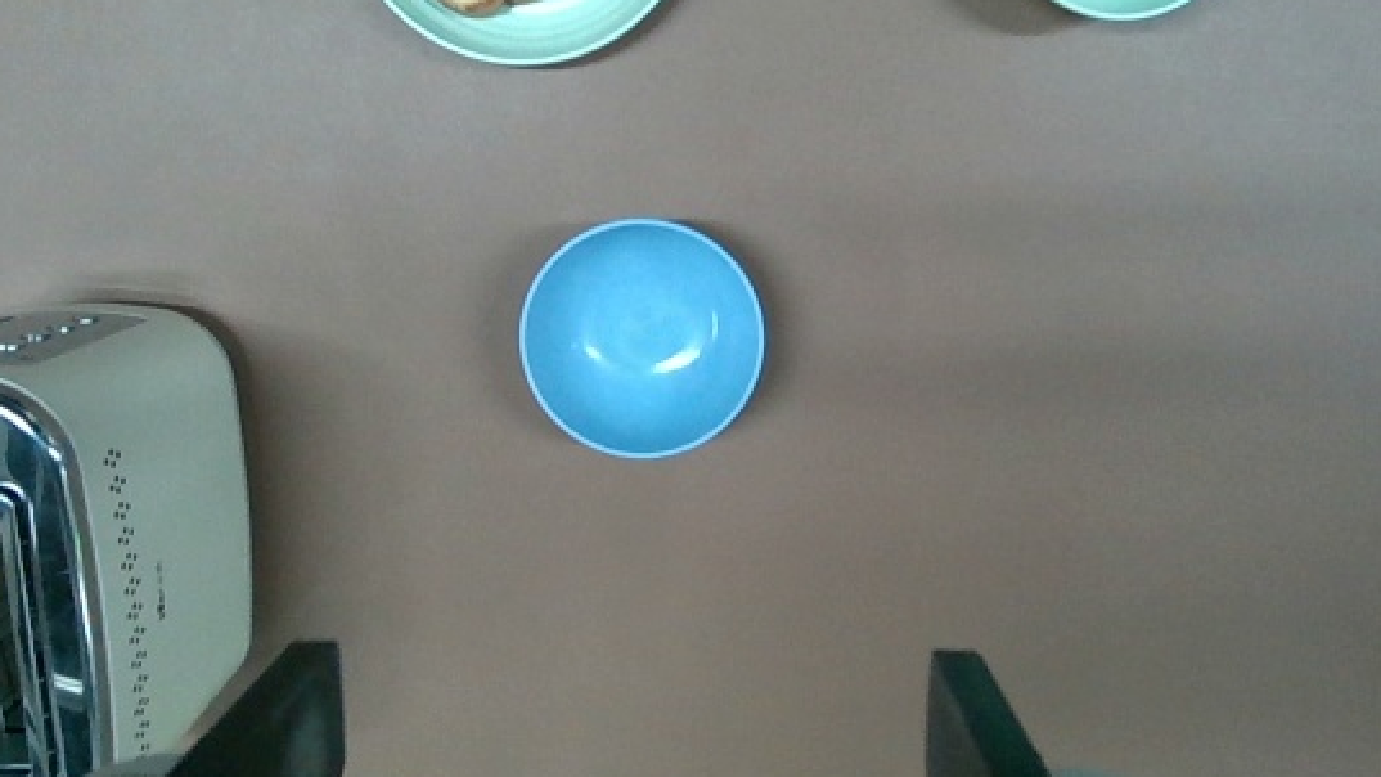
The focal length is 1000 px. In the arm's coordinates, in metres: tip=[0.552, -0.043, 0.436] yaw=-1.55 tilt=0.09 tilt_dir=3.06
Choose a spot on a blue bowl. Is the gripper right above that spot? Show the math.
Blue bowl: pixel (644, 328)
Where the gripper would land: (689, 303)
Gap right in the image ≈ -0.027 m
Gap up in the image ≈ -0.014 m
Image right, in the arm's axes = (cos(yaw), sin(yaw)) = (cos(-1.55), sin(-1.55)) = (0.021, -1.000)
Image up, in the arm's axes = (-sin(yaw), cos(yaw)) = (1.000, 0.021)
Move = gap right × image right + gap up × image up = -0.027 × (0.021, -1.000) + (-0.014) × (1.000, 0.021) = (-0.015, 0.027) m
Target = tip + move = (0.552, -0.043) + (-0.015, 0.027) = (0.537, -0.016) m
Length of the move = √((-0.015)² + 0.027²) = 0.031 m
Lined up (within 0.02 m)? 0.031 ≥ 0.02, so no
